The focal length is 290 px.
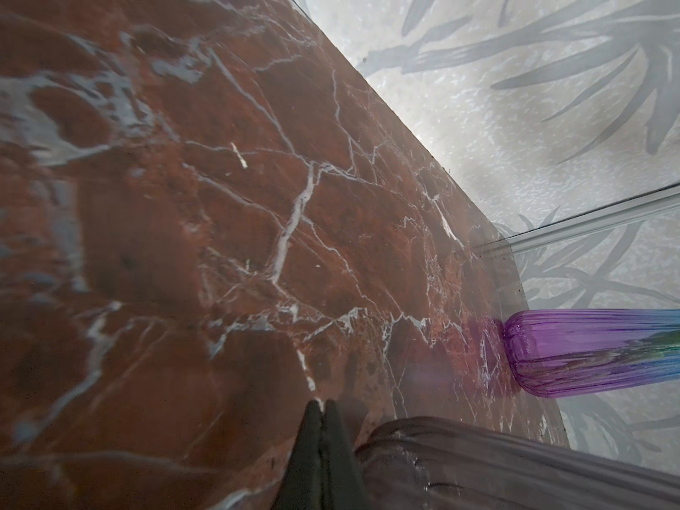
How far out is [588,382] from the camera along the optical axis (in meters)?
0.358

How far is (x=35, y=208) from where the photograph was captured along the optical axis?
71 millimetres

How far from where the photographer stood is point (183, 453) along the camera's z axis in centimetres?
8.2

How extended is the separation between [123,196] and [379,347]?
0.145 m

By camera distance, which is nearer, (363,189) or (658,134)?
(363,189)

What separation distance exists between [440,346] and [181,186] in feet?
0.719

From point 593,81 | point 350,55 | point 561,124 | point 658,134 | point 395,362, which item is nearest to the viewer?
point 395,362

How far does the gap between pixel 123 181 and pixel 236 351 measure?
67 millimetres

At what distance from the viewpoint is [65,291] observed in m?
0.071

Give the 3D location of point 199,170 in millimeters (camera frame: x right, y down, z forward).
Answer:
(-57, -32, 113)

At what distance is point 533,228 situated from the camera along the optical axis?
0.701 m

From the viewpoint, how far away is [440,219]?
0.339 metres

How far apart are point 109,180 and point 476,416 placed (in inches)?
11.86

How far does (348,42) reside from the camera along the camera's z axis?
28.2 cm

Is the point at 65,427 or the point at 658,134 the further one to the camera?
the point at 658,134

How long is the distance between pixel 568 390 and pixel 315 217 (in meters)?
0.406

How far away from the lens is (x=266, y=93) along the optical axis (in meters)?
0.159

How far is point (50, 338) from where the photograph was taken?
67 mm

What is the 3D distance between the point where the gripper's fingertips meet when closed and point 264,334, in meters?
0.038

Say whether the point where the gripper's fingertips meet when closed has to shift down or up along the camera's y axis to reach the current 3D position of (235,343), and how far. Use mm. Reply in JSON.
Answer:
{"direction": "up", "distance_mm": 20}

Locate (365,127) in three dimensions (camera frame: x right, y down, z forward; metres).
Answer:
(0.021, -0.103, 0.249)

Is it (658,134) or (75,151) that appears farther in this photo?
(658,134)

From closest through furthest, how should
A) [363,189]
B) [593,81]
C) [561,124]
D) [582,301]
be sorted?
[363,189] → [593,81] → [561,124] → [582,301]

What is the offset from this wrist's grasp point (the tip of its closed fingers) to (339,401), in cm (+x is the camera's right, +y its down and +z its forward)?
(0.6, 1.5, 4.3)

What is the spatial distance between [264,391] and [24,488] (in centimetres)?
6.4

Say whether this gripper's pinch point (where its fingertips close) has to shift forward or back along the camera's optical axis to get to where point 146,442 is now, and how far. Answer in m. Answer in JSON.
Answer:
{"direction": "back", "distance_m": 0.018}

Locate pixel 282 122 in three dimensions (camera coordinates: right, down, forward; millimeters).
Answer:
(-34, -72, 163)
